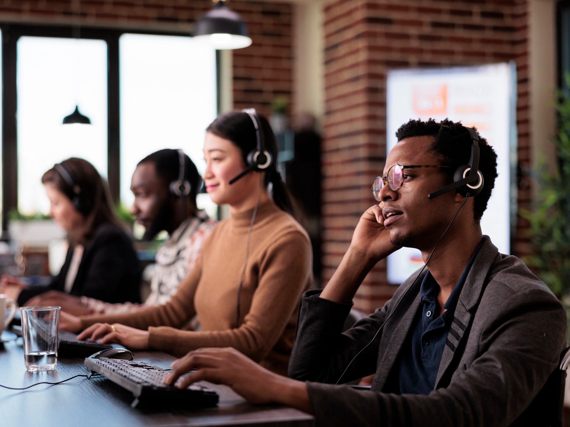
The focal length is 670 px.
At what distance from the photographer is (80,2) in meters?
5.34

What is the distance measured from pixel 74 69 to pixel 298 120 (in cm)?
191

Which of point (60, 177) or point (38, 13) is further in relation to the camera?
point (38, 13)

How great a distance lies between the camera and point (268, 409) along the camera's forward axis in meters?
0.97

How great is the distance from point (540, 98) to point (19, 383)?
3798 millimetres

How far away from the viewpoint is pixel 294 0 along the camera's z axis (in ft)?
17.9

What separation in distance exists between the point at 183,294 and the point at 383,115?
2.27 metres

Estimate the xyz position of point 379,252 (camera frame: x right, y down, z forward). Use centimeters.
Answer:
(21, 9, 150)

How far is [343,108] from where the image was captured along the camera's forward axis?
4.33 m

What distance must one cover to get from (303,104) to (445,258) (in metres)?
4.48

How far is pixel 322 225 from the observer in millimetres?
4815

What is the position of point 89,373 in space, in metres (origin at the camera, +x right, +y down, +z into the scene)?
(-0.38, 0.31, 1.30)

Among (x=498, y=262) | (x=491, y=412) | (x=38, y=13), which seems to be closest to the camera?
(x=491, y=412)

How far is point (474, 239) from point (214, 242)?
110cm

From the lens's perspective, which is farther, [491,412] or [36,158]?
[36,158]

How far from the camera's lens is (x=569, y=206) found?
3431 mm

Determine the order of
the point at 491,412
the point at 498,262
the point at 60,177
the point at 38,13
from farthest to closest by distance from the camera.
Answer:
the point at 38,13
the point at 60,177
the point at 498,262
the point at 491,412

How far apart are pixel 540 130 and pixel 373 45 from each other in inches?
46.2

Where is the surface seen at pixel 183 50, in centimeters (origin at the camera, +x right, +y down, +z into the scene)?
(-87, -140, 570)

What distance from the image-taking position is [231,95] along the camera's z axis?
5.58m

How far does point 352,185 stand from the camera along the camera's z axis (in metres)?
4.22

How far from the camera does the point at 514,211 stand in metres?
3.90

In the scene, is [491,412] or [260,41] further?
[260,41]
